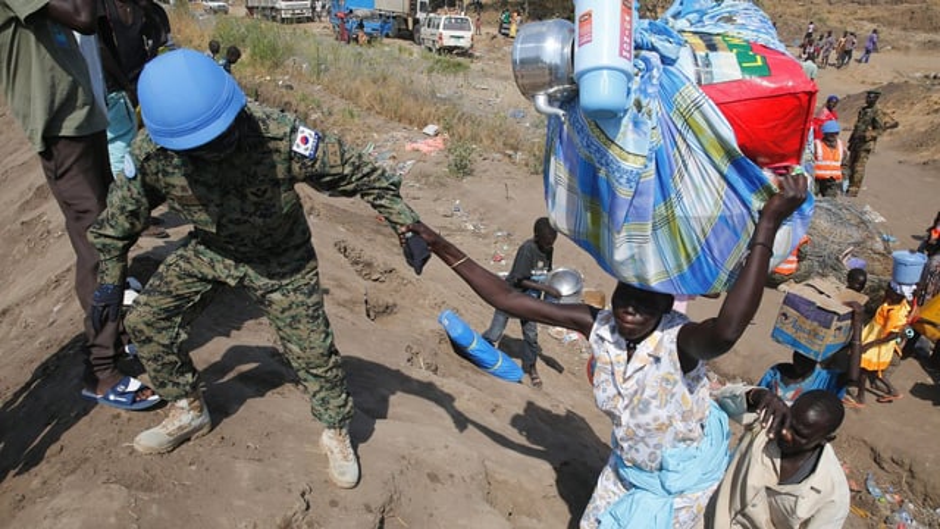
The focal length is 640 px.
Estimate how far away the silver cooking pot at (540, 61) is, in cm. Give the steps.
Opposite edges: (542, 20), (545, 115)
Physical size ~ 28.4 cm
Size in the image = sqrt((545 - 542)**2 + (115 - 20)**2) = 95 px
Distance from the camera = focal length * physical size / size in the image = 640 * 28.4 / 95 = 191.3 cm
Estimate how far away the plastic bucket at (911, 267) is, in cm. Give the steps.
Opposite edges: (892, 262), (926, 262)
Physical size ~ 26.0 cm
Size in the image = 926 - 892 = 34 px
Distance from the camera = focal length * physical size / size in the image = 640 * 26.0 / 34 = 489.4 cm
